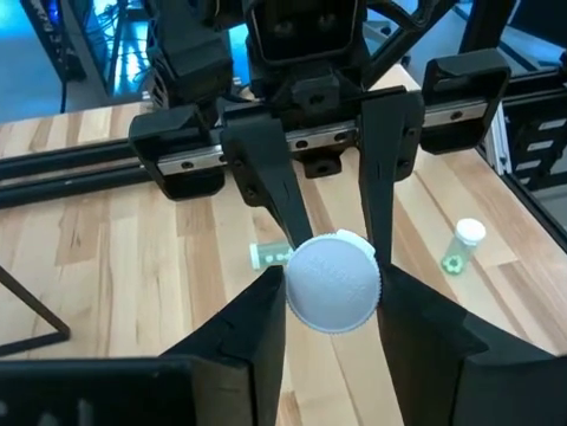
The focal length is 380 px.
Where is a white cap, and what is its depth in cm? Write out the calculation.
Pixel: (332, 278)
Edges: (321, 236), (344, 332)
Size in pixels = sqrt((344 - 321)^2 + (332 - 236)^2) = 99 px
Physical size: about 2.5 cm
Distance = focal length * physical size / size in pixels = 380 * 2.5 / 99 = 9.6 cm
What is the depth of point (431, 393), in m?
0.071
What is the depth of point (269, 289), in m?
0.088
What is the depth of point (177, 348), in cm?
6.3
